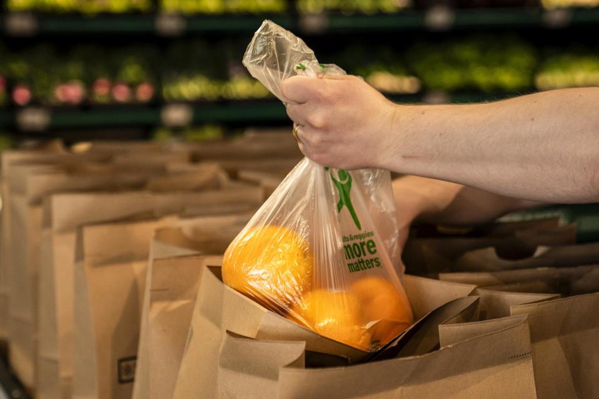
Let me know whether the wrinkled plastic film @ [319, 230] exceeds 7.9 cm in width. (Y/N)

Y

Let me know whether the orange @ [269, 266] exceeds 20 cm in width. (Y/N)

N

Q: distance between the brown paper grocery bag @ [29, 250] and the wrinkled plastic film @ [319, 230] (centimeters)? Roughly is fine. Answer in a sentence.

It's about 53 cm.

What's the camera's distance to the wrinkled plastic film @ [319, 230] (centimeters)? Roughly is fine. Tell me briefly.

Maybe 109 cm.

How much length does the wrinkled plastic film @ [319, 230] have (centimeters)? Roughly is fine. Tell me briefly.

About 35 cm.

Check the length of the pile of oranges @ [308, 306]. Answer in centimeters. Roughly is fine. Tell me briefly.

Looks like 19 cm.

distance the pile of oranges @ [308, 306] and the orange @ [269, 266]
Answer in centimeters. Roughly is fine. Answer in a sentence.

The distance is about 6 cm.

